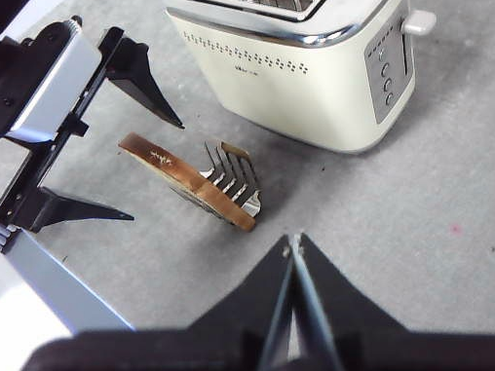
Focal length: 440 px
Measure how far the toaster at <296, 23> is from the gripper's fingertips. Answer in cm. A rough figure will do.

30 cm

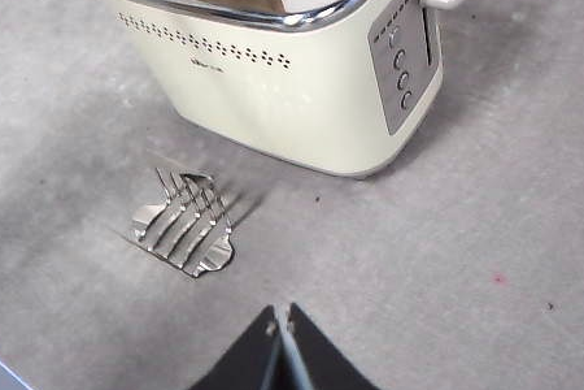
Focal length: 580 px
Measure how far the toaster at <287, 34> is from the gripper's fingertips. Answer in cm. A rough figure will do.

27 cm

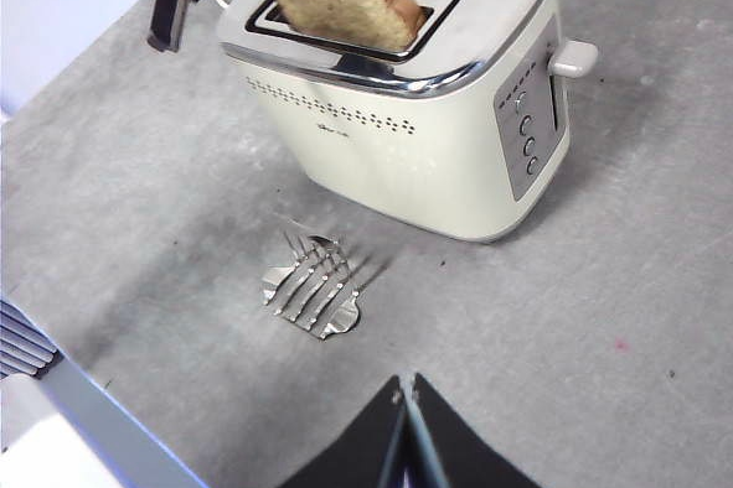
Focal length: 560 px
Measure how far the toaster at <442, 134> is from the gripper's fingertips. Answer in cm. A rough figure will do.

27 cm

